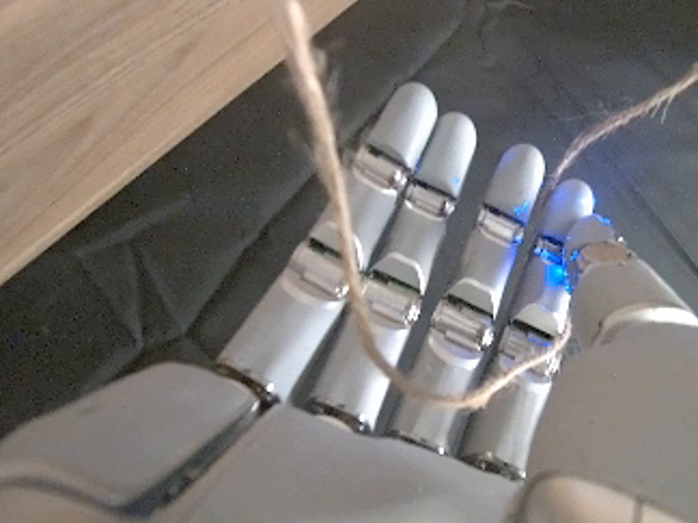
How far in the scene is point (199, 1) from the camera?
332 mm

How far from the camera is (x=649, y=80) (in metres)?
0.473

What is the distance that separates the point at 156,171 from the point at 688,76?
52.3 cm

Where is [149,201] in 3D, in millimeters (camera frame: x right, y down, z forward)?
(-151, -40, 427)

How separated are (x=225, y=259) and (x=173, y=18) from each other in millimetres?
162

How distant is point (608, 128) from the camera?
458 millimetres

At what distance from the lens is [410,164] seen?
0.126 metres

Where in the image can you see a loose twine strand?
[330, 156]

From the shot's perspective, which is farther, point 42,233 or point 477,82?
point 477,82

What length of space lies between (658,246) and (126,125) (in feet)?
1.539

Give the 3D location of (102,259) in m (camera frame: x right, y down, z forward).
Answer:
(-0.185, 0.003, 0.420)

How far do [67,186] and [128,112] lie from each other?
0.207 ft

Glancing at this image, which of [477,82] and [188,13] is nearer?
[188,13]

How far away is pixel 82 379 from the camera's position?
40.7 centimetres

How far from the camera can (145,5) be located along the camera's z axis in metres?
0.305

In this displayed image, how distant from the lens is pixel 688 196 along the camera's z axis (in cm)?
45.5

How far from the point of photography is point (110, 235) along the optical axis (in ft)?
1.385
